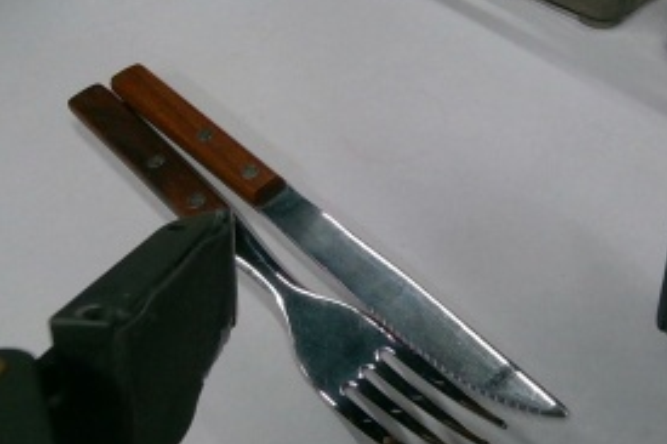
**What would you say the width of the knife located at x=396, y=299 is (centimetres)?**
1.3 centimetres.

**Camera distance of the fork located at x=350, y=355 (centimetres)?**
14.0 centimetres.

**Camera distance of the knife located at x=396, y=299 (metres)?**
0.149 metres.

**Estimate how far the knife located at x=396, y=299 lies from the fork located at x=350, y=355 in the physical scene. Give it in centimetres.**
2.0 centimetres.

